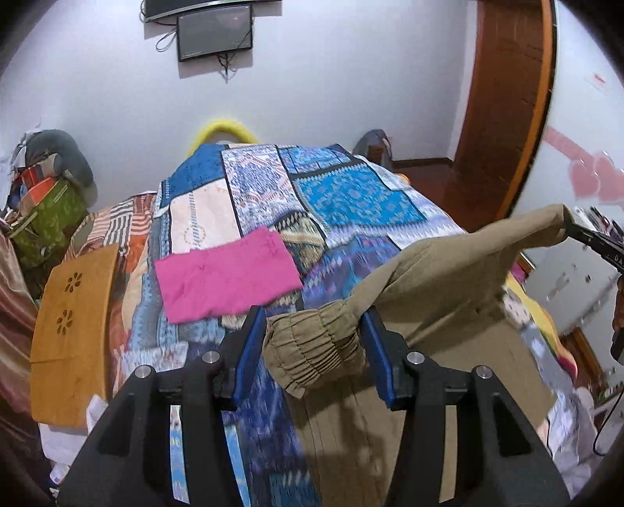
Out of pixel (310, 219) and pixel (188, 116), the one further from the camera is pixel (188, 116).
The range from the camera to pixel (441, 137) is 1.9 meters.
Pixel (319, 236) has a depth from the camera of 0.4 meters.
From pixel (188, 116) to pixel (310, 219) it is 1.1 meters.
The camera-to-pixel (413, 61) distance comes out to 1.3 meters.
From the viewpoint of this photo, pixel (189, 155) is 1.2 meters away.
